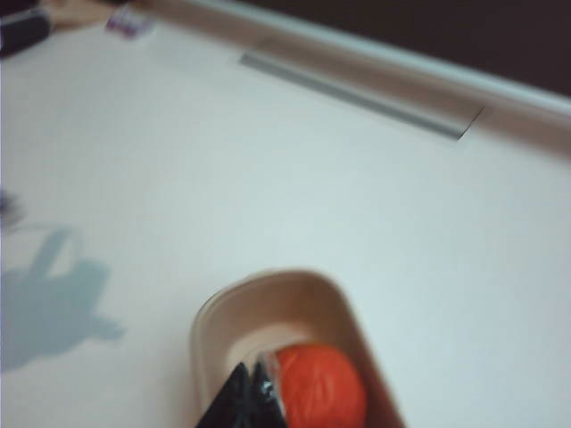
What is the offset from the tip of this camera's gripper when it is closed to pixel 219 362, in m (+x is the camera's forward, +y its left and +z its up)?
(0.202, 0.043, -0.072)

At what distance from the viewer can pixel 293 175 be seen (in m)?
0.47

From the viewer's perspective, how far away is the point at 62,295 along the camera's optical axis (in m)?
0.36

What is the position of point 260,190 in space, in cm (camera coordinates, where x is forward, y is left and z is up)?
(45.2, 3.3, 2.5)

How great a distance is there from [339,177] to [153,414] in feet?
0.98

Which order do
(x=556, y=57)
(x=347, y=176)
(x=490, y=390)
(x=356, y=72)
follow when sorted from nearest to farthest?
(x=490, y=390) → (x=347, y=176) → (x=556, y=57) → (x=356, y=72)

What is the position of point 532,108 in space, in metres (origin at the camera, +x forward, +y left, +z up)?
(0.565, -0.335, 0.145)

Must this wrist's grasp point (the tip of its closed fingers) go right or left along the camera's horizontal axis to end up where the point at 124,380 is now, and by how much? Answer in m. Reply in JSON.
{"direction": "left", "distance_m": 0.115}

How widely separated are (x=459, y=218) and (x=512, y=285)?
85 millimetres

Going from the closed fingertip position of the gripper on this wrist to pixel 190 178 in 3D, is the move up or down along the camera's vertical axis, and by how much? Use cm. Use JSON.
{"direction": "up", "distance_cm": 7.6}

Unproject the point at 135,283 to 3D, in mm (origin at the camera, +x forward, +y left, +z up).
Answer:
(365, 140, -64)

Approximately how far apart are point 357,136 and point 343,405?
1.197 feet

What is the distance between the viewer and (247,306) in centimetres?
31.5

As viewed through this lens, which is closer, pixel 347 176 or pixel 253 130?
pixel 347 176

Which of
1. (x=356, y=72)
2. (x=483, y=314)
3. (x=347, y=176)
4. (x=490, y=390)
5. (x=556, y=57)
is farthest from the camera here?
(x=356, y=72)

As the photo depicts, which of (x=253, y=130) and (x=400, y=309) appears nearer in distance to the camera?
(x=400, y=309)

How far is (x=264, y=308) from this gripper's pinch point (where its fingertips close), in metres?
0.23

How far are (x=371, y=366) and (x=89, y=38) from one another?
2.470ft

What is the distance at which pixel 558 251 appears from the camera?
390mm

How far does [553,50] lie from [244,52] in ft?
1.49

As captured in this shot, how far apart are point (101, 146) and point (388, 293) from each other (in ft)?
1.27

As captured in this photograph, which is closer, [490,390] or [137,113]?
[490,390]

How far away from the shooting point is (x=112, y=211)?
429 mm

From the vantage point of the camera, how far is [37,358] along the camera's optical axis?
0.32 m

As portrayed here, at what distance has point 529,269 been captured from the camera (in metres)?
0.38

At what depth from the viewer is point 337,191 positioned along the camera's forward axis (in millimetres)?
451

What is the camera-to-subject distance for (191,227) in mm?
413
